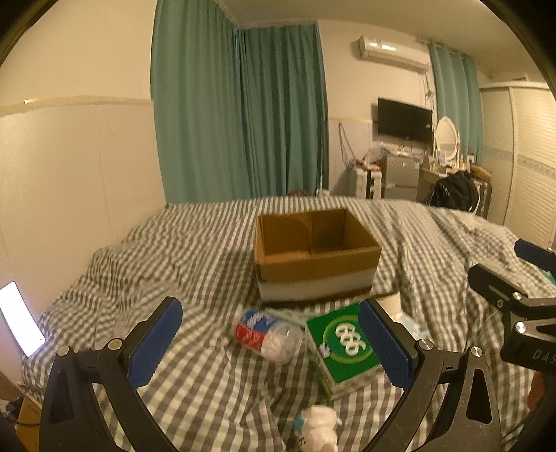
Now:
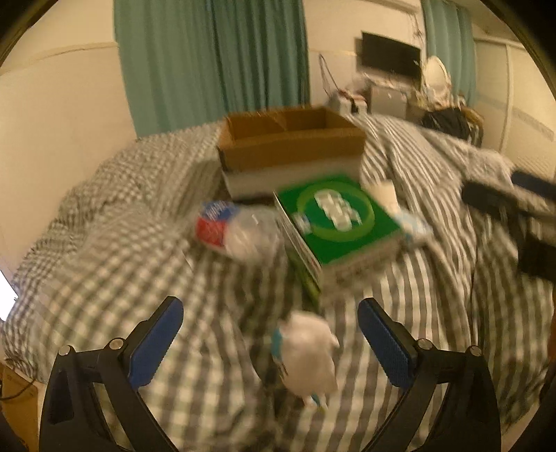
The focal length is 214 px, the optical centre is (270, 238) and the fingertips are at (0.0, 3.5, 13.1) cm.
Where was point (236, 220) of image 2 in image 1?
[272, 331]
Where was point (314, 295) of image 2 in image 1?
[327, 391]
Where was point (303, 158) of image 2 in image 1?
[326, 274]
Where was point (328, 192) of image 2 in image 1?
[346, 325]
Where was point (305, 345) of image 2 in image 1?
[318, 426]
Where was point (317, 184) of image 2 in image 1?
[339, 317]
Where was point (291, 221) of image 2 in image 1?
[316, 346]
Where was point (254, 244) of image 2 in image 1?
[284, 349]
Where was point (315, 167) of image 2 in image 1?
[336, 280]
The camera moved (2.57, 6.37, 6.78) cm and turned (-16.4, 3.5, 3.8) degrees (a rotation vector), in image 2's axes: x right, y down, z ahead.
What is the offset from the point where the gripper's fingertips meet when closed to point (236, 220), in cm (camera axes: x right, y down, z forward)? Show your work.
Same point in image 1: (272, 331)
Lens distortion: too large to triangulate
Estimated depth ~ 22.3 cm
Right of the camera = (x - centre x) * depth / focal length = (236 - 270) * 22.3 / 214 = -3.5 cm
Down from the camera = (y - centre y) * depth / focal length = (220 - 238) * 22.3 / 214 = -1.9 cm
From the fingertips = (right, down, depth) - fingertips = (-3.5, -1.9, 22.3) - (0.0, 3.5, 13.1) = (-3.5, -5.4, 9.2) cm
If I closed now, would that point be between the fingertips? no
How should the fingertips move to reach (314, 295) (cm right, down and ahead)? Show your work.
Same point in image 1: (327, 391)
Lens distortion: too large to triangulate
Estimated depth ~ 17.2 cm
Right of the camera ~ 3.7 cm
Down from the camera ~ 4.7 cm
From the fingertips = (right, down, depth) - fingertips = (3.7, 4.7, 17.2) - (0.0, 3.5, 13.1) = (3.7, 1.2, 4.1) cm
If I closed now, would that point be between the fingertips? no
